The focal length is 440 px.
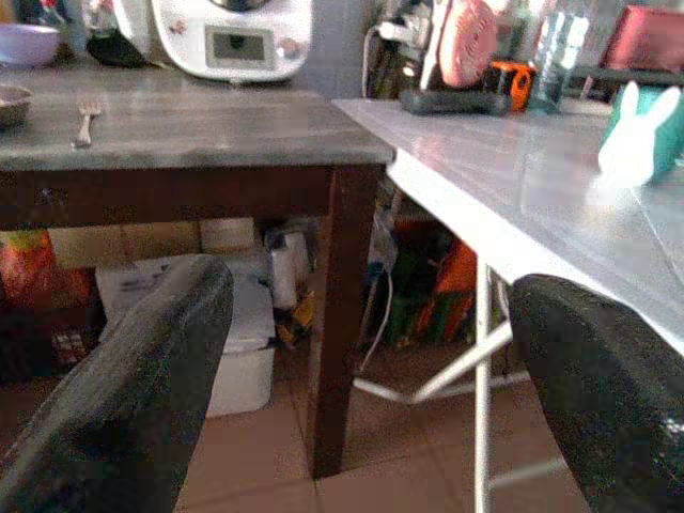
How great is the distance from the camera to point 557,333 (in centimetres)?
8.4

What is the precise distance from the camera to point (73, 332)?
1.067 meters

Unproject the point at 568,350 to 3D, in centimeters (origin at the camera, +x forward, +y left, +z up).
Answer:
(8.0, -4.1, -1.7)

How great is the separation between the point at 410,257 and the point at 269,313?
0.362 meters

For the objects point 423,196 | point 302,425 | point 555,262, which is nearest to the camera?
point 555,262

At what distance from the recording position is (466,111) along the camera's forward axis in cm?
75.0

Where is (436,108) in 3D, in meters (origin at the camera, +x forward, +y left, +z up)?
(0.713, -0.149, 0.243)

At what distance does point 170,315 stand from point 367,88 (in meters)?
0.981

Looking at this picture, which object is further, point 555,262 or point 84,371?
point 555,262

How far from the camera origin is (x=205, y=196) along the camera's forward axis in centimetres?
50.0

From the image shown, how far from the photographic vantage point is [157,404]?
0.063 metres

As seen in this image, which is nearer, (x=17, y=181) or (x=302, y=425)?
(x=17, y=181)

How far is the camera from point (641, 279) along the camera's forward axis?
0.975 ft

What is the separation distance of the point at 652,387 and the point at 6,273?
3.981 feet

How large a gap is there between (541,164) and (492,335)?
273mm

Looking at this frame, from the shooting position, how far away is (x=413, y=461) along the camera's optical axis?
0.955 meters

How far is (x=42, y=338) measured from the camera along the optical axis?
1045mm

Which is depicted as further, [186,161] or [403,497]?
[403,497]

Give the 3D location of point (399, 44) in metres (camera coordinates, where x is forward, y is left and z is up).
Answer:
(0.909, -0.111, 0.445)

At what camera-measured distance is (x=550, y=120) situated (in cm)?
77.8

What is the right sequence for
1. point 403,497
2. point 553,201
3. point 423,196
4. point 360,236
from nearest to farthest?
point 553,201, point 423,196, point 360,236, point 403,497

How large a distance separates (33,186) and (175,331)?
47.3 cm

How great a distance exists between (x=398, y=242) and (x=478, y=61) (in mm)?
432
